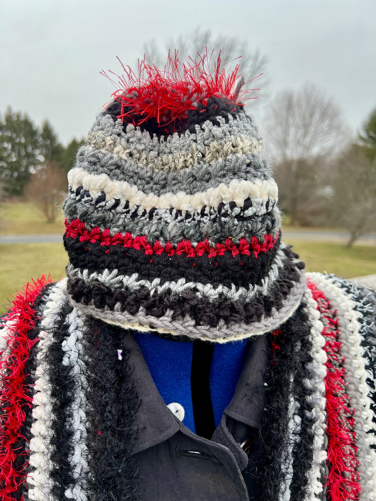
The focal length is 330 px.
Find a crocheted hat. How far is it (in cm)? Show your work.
Position in the image: (178, 210)
Endpoints: (150, 66), (206, 338)
Span in the image = √((206 - 150)² + (338 - 66)²) = 278 px
True span ≈ 26.4 cm
Distance = focal length × true span / span in the image = 330 × 26.4 / 278 = 31.3 cm
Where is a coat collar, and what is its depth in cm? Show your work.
Position in the image: (166, 421)
Endpoints: (138, 408), (264, 392)
Span in the image = √((264 - 138)² + (408 - 392)²) = 127 px
True span ≈ 13.4 cm
Distance = focal length × true span / span in the image = 330 × 13.4 / 127 = 34.8 cm
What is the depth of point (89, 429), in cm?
31.1
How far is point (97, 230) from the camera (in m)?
0.306
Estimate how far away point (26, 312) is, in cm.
36.4
